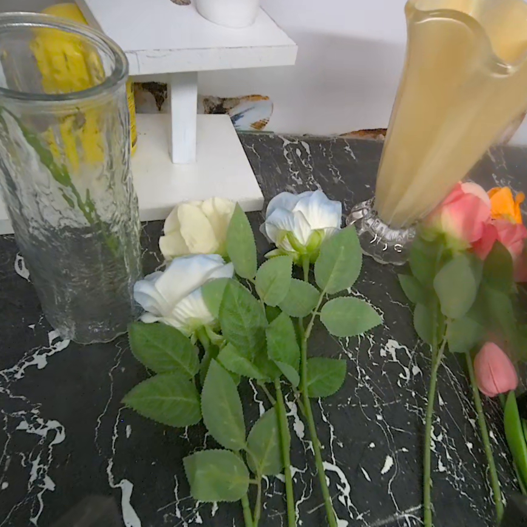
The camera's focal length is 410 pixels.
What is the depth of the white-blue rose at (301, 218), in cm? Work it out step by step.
Physical size ≈ 6.6 cm
Edges: (282, 251), (319, 190)
Size in the image = √((319 - 282)² + (251 - 190)²) = 71 px
Depth = focal length × physical size / size in the image = 410 × 6.6 / 71 = 38.1 cm
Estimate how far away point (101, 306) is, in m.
0.297
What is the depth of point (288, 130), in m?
0.593
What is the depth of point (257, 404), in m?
0.328
